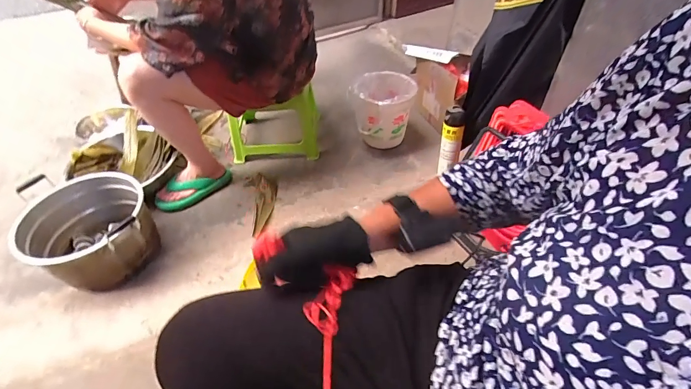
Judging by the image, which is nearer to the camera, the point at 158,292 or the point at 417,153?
the point at 158,292

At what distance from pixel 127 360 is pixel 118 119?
3.548ft

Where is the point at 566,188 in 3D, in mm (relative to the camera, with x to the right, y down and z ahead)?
(175, -5, 280)

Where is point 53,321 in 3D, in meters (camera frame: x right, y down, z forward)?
(-0.771, 0.336, 0.937)

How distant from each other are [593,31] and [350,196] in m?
0.775

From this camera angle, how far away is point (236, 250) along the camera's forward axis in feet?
3.592

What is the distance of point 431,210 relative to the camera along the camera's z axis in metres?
0.416

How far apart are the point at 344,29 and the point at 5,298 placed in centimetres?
172.7

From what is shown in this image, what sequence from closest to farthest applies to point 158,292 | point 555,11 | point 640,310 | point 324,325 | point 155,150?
1. point 640,310
2. point 324,325
3. point 555,11
4. point 158,292
5. point 155,150

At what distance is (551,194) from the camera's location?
0.305 m

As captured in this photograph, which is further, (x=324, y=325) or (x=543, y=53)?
(x=543, y=53)

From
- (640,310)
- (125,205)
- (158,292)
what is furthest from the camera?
(125,205)

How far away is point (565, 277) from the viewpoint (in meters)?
0.227

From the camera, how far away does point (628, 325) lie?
0.635 feet

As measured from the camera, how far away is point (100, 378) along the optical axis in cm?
84.6

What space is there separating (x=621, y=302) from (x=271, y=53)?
3.276 feet

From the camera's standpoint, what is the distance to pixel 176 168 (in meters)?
1.407

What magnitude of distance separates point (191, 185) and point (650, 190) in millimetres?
1262

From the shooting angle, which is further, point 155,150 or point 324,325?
point 155,150

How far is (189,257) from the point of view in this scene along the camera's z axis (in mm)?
1112

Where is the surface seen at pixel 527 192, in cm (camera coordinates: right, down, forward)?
(18.7, -0.3, 36.3)

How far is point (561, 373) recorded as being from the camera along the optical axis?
217mm

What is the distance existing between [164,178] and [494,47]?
1.139 meters
